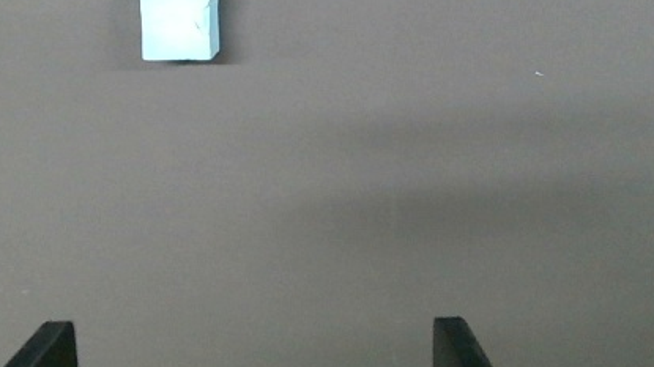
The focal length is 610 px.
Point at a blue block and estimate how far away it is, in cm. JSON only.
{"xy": [177, 10], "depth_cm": 50.5}
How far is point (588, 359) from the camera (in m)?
0.640
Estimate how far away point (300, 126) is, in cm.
57.9
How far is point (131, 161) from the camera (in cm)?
58.9
